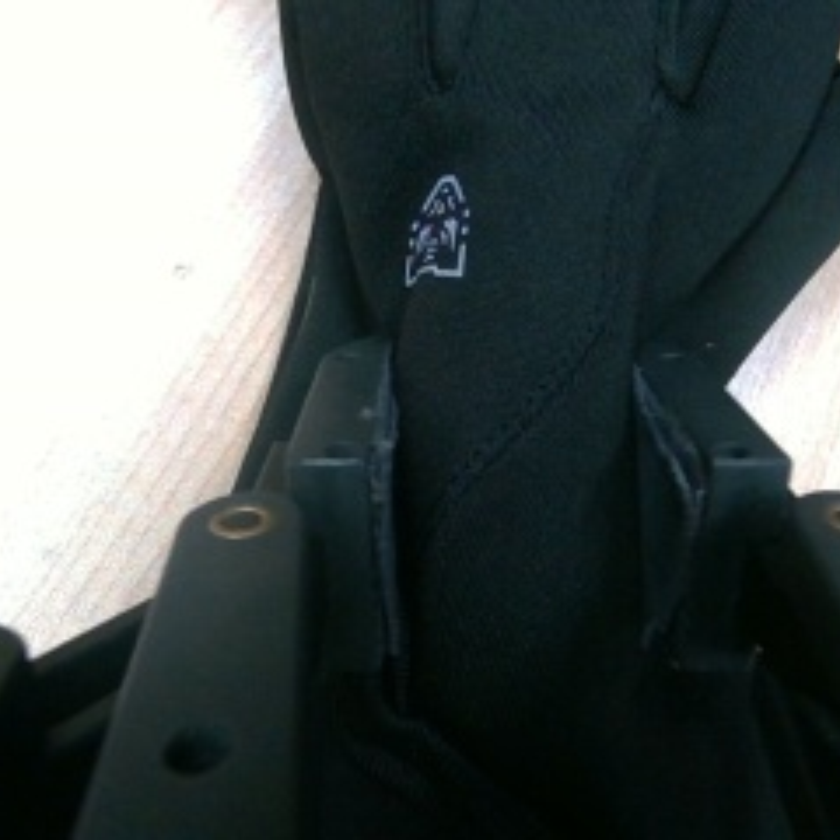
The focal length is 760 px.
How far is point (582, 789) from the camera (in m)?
0.091
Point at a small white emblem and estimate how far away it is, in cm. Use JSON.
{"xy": [442, 229], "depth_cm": 9.1}
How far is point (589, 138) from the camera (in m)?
0.088
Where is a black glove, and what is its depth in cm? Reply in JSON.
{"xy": [551, 351], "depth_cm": 8.7}
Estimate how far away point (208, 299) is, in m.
0.117
